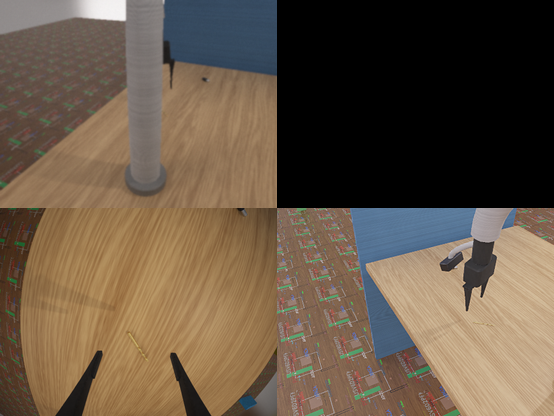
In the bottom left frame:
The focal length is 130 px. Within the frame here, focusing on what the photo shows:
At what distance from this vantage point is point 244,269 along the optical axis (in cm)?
16.6

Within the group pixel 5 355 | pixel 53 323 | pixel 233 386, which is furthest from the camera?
pixel 5 355

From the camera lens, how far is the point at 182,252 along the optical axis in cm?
14.9

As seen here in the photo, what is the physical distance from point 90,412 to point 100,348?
20.9 centimetres

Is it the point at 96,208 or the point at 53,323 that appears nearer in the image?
the point at 96,208

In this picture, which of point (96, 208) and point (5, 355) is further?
point (5, 355)

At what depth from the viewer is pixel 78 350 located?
0.577ft

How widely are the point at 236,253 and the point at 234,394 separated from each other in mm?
474

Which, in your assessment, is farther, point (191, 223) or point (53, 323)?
point (53, 323)

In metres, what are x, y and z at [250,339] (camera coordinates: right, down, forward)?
(0.265, 0.064, 0.222)

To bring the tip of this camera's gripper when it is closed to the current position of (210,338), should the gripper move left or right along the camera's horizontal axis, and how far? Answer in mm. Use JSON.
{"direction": "right", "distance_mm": 126}

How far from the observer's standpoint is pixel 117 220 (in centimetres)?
12.7

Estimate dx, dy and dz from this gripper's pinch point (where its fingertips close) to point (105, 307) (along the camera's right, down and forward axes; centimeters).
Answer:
(-4.1, -4.4, 4.7)

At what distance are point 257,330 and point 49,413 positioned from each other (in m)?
0.605

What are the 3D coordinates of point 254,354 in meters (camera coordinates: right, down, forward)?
(0.328, 0.122, 0.250)

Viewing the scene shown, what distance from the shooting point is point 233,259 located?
0.158 metres

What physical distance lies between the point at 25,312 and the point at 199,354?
0.298 m

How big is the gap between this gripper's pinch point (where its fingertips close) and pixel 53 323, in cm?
12.9

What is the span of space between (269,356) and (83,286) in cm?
60.6

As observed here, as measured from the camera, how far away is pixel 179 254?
0.491 feet

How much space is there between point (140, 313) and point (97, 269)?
3.07 inches

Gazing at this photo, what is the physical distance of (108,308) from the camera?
0.530ft

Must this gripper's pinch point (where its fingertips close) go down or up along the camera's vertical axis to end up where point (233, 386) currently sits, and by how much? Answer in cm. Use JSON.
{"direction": "down", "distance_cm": 19.1}

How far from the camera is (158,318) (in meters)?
0.174

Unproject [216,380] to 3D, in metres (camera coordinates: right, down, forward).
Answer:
(0.194, 0.171, 0.250)

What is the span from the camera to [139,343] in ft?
0.601

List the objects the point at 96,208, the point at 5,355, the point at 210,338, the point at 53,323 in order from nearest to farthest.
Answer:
the point at 96,208 < the point at 53,323 < the point at 210,338 < the point at 5,355
